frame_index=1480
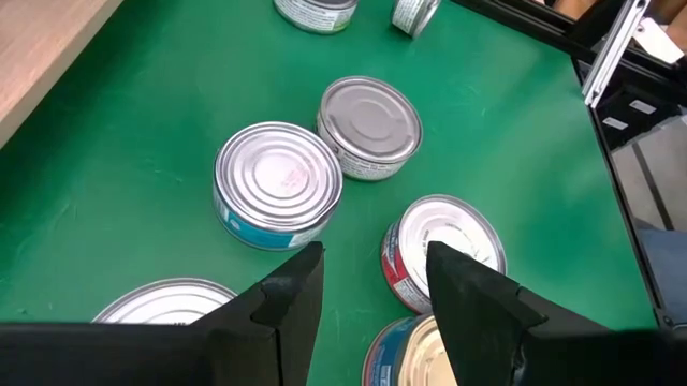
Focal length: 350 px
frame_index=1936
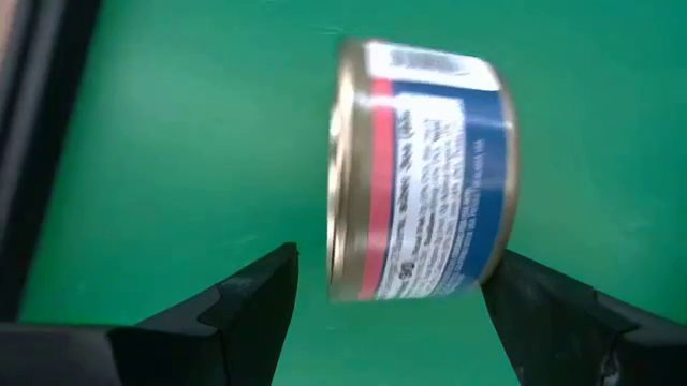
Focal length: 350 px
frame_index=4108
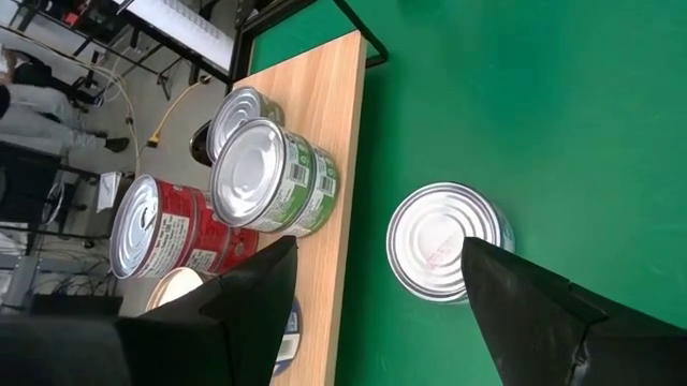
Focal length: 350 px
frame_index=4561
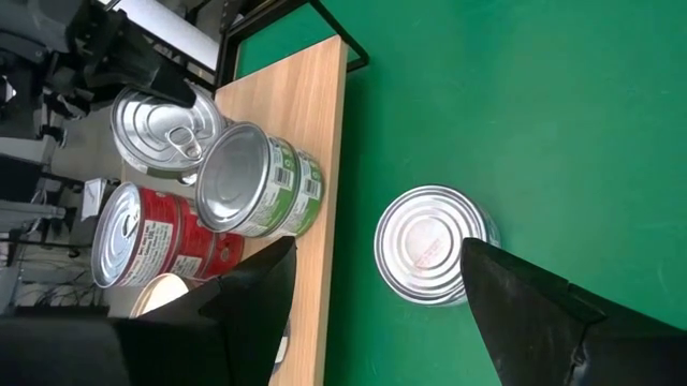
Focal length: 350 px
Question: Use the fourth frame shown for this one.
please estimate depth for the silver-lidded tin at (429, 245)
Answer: About 9.4 in.

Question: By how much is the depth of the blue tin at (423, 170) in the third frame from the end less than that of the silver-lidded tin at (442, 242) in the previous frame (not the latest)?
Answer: 6.4 in.

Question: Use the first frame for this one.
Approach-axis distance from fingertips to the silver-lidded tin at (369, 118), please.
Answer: About 7.2 in.

